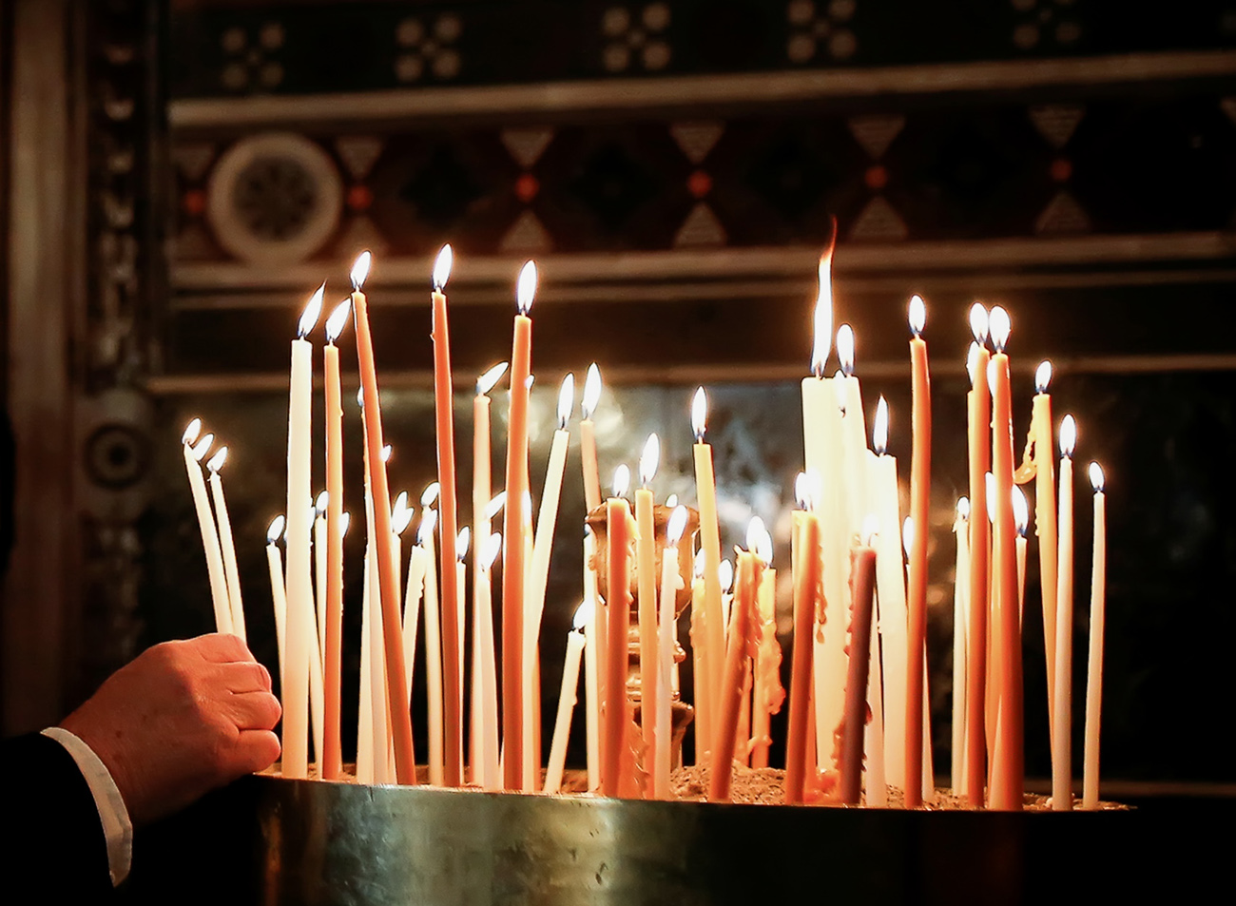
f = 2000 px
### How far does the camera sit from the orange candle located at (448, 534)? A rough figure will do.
1.07 m.

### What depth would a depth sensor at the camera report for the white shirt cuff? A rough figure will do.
1.16 m.

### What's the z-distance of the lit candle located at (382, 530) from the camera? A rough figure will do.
1.10 m.

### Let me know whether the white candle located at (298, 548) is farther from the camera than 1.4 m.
Nope.

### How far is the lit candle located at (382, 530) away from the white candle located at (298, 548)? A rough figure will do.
0.06 m.

